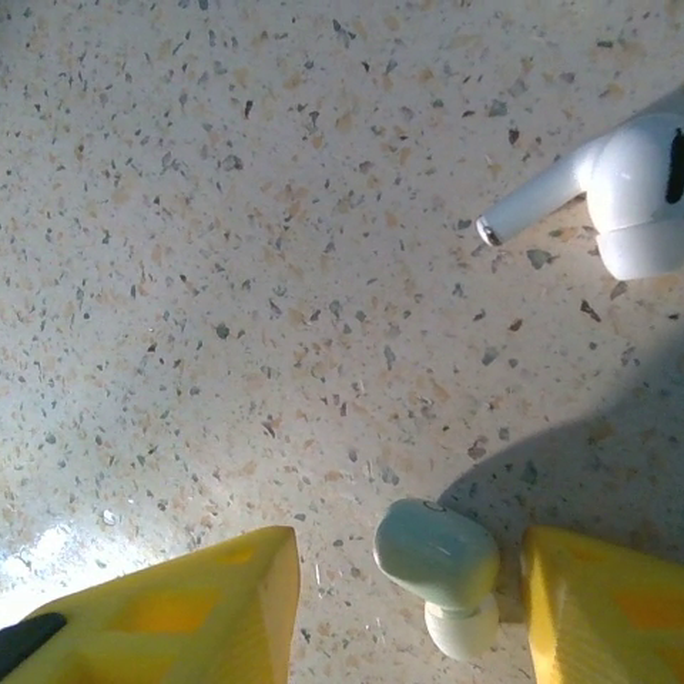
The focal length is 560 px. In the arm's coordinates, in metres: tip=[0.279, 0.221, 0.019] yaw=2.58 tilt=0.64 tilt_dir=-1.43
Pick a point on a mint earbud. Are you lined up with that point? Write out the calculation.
Mint earbud: at (439, 563)
Where the gripper would land if lowered vertically: (409, 554)
Gap right in the picture ≈ 0.006 m
Gap up in the picture ≈ 0.000 m
Picture right, in the arm's axes = (cos(yaw), sin(yaw)) = (cos(2.58), sin(2.58)) = (-0.846, 0.533)
Picture up, in the arm's axes = (-sin(yaw), cos(yaw)) = (-0.533, -0.846)
Move = gap right × picture right + gap up × picture up = 0.006 × (-0.846, 0.533) + 0.000 × (-0.533, -0.846) = (-0.005, 0.003) m
Goal = tip + move = (0.279, 0.221) + (-0.005, 0.003) = (0.274, 0.224) m
Distance to move = √((-0.005)² + 0.003²) = 0.006 m
Lined up (within 0.02 m)? 0.006 < 0.02, so yes
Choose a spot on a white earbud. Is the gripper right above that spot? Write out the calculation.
White earbud: at (613, 193)
Where the gripper would land if lowered vertically: (409, 554)
Gap right in the picture ≈ 0.034 m
Gap up in the picture ≈ 0.055 m
Picture right, in the arm's axes = (cos(yaw), sin(yaw)) = (cos(2.58), sin(2.58)) = (-0.846, 0.533)
Picture up, in the arm's axes = (-sin(yaw), cos(yaw)) = (-0.533, -0.846)
Move = gap right × picture right + gap up × picture up = 0.034 × (-0.846, 0.533) + 0.055 × (-0.533, -0.846) = (-0.058, -0.028) m
Goal = tip + move = (0.279, 0.221) + (-0.058, -0.028) = (0.221, 0.193) m
Distance to move = √((-0.058)² + (-0.028)²) = 0.064 m
Lined up (within 0.02 m)? 0.064 ≥ 0.02, so no
